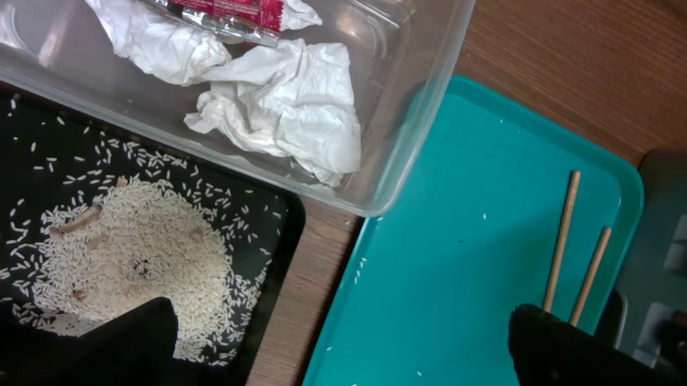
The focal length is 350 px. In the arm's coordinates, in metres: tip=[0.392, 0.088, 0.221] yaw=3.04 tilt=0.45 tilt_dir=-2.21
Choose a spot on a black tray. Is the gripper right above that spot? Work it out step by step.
Black tray: pixel (29, 122)
Spot straight below the gripper: (283, 213)
Gap right in the image ≈ -0.190 m
Gap up in the image ≈ 0.074 m
Image right, in the arm's axes = (cos(yaw), sin(yaw)) = (cos(3.04), sin(3.04)) = (-0.995, 0.101)
Image up, in the arm's axes = (-sin(yaw), cos(yaw)) = (-0.101, -0.995)
Move = gap right × image right + gap up × image up = -0.190 × (-0.995, 0.101) + 0.074 × (-0.101, -0.995) = (0.182, -0.093) m
New position = tip + move = (0.392, 0.088) + (0.182, -0.093) = (0.574, -0.005) m
Length of the move = √(0.182² + (-0.093)²) = 0.204 m
Lined up (within 0.02 m)? 0.204 ≥ 0.02, so no
